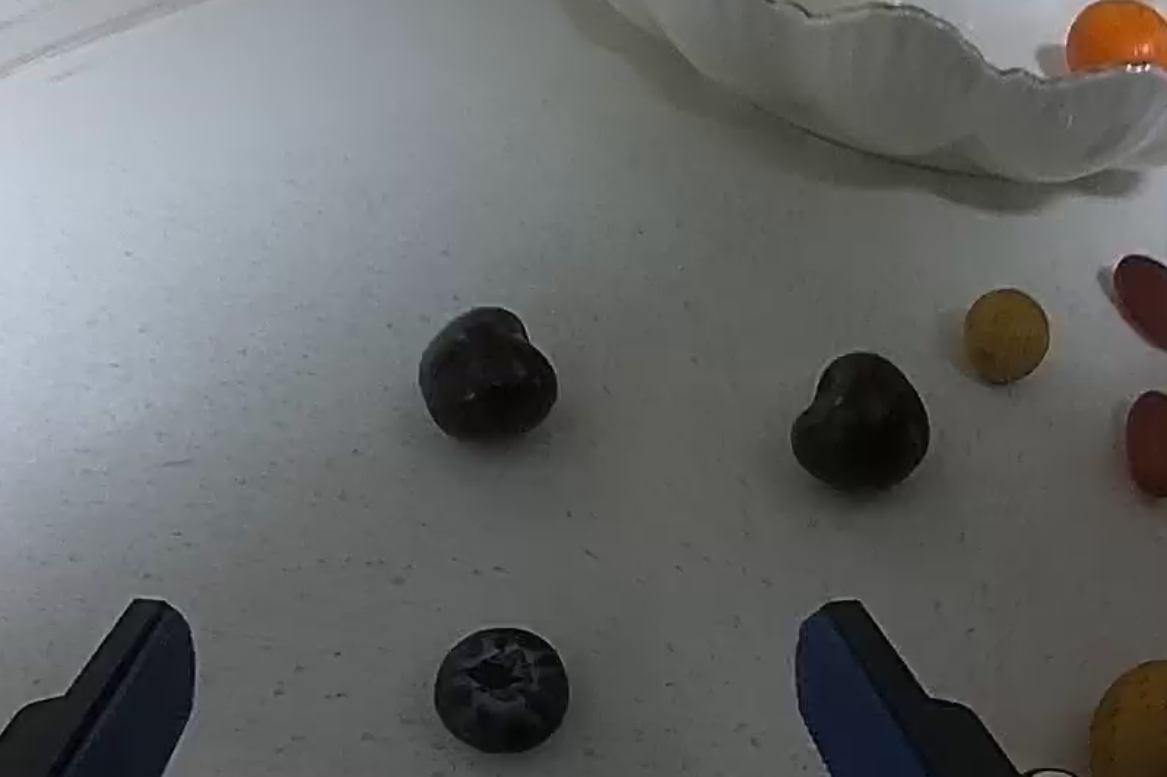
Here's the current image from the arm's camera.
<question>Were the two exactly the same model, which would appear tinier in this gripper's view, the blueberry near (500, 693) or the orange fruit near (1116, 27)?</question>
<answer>the orange fruit</answer>
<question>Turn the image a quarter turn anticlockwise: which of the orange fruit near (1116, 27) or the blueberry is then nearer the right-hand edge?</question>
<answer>the blueberry</answer>
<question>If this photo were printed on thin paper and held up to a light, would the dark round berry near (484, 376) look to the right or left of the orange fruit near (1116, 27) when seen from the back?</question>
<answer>right</answer>
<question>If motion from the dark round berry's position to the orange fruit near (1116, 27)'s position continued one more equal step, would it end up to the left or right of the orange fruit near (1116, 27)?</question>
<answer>right</answer>
